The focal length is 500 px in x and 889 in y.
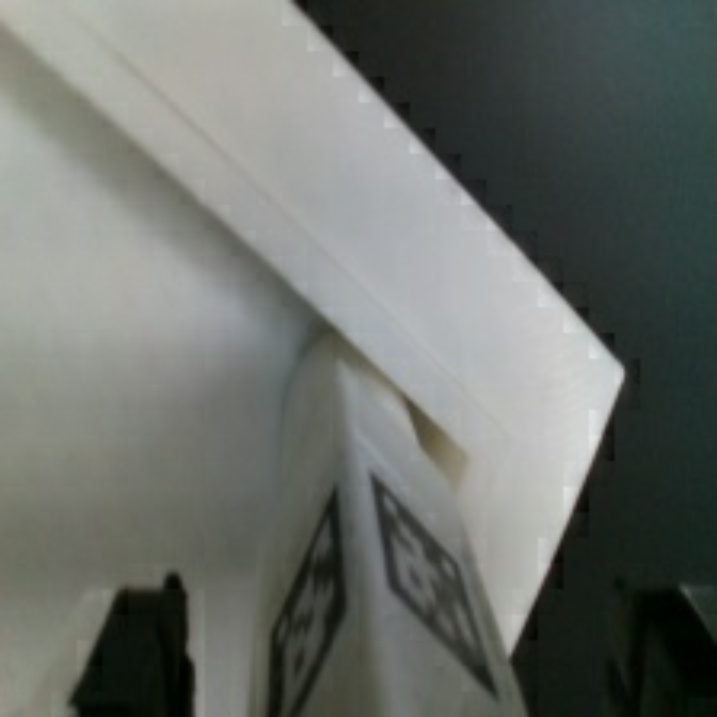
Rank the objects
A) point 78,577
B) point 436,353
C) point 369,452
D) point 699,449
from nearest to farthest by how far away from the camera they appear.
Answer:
1. point 369,452
2. point 436,353
3. point 78,577
4. point 699,449

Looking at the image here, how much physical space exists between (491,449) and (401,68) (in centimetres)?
5.6

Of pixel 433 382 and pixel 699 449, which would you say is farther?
pixel 699 449

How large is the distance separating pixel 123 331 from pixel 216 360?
0.022 m

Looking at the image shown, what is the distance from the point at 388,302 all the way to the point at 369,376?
0.48 inches

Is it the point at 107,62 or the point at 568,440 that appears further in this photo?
the point at 568,440

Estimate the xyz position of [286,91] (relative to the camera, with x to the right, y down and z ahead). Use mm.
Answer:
(-14, -27, 93)

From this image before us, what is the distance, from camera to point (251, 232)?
0.097 metres

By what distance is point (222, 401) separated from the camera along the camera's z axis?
12.8cm

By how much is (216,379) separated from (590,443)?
0.294 feet

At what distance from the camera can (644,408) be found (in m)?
0.150

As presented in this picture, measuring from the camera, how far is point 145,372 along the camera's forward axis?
0.408 ft

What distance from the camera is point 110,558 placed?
0.132 meters

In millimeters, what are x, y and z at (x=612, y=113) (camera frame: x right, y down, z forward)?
(65, -35, 133)

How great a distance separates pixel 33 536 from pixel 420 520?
106 mm

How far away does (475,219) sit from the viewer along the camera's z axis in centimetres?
10.2

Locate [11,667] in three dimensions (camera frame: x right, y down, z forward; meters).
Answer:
(-0.094, 0.047, 0.134)

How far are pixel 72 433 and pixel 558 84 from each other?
13.2cm

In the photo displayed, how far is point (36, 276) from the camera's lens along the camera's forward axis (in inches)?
4.61

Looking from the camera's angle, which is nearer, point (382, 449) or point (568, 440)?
point (382, 449)

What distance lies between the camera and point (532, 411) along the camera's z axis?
112mm

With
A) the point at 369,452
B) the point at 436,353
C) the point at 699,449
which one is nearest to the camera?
the point at 369,452

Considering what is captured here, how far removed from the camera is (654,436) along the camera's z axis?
0.499ft
